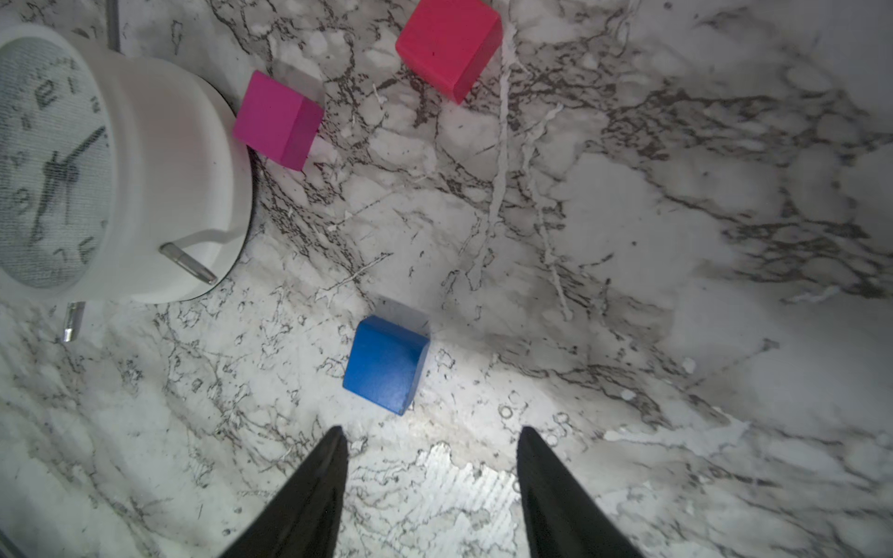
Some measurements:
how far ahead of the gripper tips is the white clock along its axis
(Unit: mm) about 60 millimeters
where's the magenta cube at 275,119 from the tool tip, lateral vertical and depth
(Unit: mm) left by 68 millimeters / up by 80 millimeters / forward by 90 millimeters
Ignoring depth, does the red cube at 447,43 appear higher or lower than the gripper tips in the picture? higher
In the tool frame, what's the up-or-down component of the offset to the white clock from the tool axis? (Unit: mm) up by 66 millimeters
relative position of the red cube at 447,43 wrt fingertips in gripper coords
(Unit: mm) right by 7 millimeters / up by 106 millimeters / forward by 80 millimeters
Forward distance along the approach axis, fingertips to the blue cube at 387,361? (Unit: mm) about 39 millimeters
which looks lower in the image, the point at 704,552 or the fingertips the point at 704,552
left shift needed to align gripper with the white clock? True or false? true
